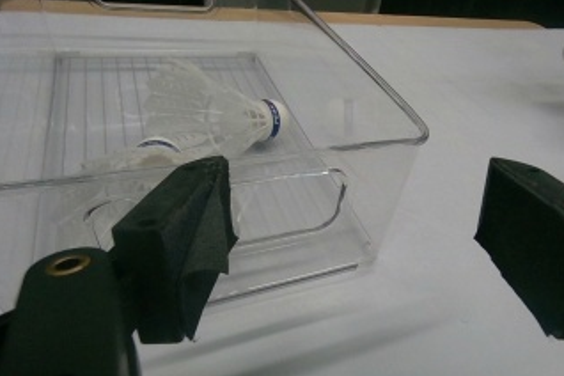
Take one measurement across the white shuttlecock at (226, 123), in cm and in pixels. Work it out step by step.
Physical span ≈ 6.9 cm
Endpoints: (151, 94), (268, 139)
Span in the image = √((268 − 151)² + (139 − 94)²) = 125 px
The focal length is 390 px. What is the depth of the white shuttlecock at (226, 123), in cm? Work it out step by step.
Depth = focal length × physical span ÷ span in the image = 390 × 6.9 ÷ 125 = 21.5 cm
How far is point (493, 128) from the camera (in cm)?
33.9
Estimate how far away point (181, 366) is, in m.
0.146
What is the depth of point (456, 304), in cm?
19.1
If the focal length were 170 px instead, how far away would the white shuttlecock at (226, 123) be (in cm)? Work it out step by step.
Depth = focal length × physical span ÷ span in the image = 170 × 6.9 ÷ 125 = 9.4 cm
